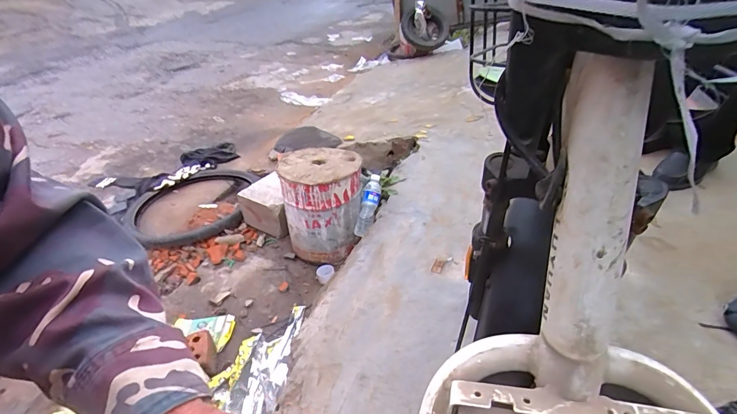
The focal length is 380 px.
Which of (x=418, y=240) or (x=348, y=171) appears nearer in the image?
(x=418, y=240)

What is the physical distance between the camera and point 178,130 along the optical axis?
245.0 cm

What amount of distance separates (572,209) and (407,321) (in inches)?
24.79

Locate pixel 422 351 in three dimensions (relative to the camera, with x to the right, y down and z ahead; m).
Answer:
(0.108, 0.290, 0.768)

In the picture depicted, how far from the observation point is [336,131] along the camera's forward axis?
6.602 ft

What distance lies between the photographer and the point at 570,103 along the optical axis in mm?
280

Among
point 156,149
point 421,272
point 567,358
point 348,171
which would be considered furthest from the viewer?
point 156,149

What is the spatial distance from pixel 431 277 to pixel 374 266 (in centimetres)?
16.3

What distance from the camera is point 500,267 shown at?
0.49 meters

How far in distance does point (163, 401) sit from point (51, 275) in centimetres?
12.1

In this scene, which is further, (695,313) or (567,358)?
(695,313)

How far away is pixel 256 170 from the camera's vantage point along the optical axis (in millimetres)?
1940

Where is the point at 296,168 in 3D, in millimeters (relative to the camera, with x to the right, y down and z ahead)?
(-240, -128, 1271)

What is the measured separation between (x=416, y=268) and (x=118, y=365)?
2.696 ft

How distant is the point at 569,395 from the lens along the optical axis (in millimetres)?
315

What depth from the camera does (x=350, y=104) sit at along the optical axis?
8.004 ft

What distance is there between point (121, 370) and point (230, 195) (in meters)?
1.66

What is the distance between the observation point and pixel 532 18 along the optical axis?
244 mm

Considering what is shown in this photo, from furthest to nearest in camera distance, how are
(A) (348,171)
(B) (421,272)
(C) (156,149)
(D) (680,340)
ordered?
(C) (156,149) > (A) (348,171) > (B) (421,272) > (D) (680,340)

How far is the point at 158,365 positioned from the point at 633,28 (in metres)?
0.33

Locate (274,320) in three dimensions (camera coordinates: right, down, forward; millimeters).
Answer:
(-288, 349, 1175)

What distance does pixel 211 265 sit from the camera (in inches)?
54.94

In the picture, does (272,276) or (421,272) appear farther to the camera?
(272,276)
